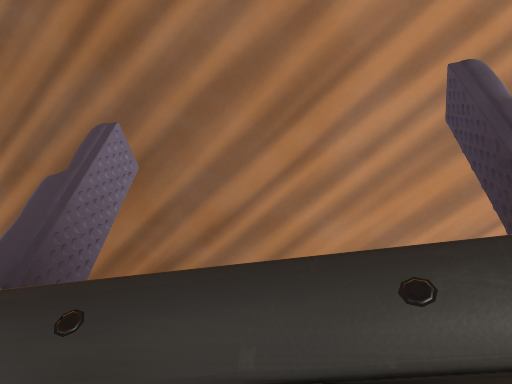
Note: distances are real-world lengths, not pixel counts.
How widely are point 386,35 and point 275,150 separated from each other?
0.072 meters

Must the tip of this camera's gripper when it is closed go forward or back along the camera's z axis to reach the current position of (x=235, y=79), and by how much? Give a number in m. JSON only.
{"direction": "forward", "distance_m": 0.055}

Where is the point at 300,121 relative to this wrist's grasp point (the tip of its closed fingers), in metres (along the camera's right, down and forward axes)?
(0.014, -0.010, 0.063)

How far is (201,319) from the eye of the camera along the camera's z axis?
62 millimetres

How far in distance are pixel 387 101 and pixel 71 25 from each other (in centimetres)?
14.7

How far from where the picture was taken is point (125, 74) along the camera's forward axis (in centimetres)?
21.0

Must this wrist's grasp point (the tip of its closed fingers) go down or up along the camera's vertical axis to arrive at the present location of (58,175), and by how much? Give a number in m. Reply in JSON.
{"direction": "down", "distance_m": 0.019}

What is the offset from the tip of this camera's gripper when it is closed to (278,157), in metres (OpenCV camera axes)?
(0.004, 0.007, 0.074)

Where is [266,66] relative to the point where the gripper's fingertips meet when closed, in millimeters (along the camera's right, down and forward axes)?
(-2, -32, 51)

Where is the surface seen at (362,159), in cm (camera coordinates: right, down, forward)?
(5.2, -1.6, 22.0)

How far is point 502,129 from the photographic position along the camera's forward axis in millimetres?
103

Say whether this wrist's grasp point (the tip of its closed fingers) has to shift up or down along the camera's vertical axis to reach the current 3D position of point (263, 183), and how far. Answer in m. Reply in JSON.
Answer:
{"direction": "down", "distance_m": 0.020}

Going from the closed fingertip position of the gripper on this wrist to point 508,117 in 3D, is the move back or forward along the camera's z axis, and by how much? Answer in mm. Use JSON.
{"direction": "back", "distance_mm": 46}

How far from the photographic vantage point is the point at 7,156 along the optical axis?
0.239 meters

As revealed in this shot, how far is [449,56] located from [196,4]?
0.363 ft

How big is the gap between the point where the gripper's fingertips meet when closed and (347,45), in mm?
67

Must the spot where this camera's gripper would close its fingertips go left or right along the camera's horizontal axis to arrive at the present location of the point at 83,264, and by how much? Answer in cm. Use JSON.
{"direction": "left", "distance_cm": 5.5}

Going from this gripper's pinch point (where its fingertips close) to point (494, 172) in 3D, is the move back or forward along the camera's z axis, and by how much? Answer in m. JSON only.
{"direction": "back", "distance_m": 0.044}

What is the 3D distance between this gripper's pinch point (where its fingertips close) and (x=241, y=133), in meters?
0.070

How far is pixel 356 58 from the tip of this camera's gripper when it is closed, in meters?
0.068
